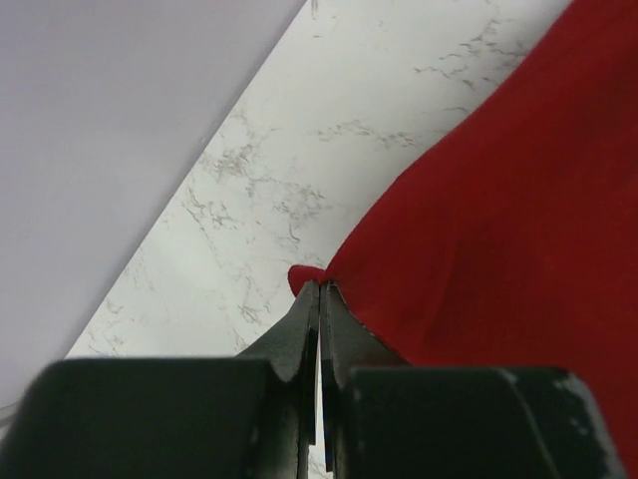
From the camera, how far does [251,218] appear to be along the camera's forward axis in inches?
11.85

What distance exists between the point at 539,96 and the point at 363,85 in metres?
0.11

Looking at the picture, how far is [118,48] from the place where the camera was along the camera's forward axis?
20.6 cm

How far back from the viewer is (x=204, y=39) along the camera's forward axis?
0.24 meters

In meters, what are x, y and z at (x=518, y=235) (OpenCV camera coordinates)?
(0.114, -0.003, 0.227)

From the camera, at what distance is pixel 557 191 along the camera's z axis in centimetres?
21.9

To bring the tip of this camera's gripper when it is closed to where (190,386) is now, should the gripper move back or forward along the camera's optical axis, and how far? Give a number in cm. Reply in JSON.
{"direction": "back", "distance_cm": 11.7}

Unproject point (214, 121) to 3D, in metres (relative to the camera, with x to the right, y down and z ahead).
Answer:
(-0.085, -0.093, 0.302)

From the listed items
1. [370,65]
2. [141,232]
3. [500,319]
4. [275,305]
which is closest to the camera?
[500,319]

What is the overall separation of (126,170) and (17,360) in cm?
21.4

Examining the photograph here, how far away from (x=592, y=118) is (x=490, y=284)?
10.6 cm

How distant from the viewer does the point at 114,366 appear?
0.111 feet

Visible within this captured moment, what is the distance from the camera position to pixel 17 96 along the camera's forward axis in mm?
187

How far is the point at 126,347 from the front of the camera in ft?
1.17

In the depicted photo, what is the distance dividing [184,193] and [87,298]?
139 millimetres

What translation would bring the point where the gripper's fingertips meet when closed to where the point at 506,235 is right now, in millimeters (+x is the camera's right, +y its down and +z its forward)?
(109, -22, 80)

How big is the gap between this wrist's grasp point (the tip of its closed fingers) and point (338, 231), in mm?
130

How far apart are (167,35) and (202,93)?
0.176ft

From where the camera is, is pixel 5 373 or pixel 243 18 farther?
pixel 5 373

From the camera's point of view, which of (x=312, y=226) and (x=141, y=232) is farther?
(x=141, y=232)

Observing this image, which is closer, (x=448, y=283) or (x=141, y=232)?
(x=448, y=283)

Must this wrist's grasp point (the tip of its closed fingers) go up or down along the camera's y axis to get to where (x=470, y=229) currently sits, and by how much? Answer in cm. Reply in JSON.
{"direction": "up", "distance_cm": 2.6}

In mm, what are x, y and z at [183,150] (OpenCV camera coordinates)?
(-109, -70, 303)

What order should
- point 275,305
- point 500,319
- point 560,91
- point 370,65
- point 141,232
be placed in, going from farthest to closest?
point 141,232, point 275,305, point 370,65, point 500,319, point 560,91

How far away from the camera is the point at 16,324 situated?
30.5 cm

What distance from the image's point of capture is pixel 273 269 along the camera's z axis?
296 millimetres

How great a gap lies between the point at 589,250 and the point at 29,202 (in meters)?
0.33
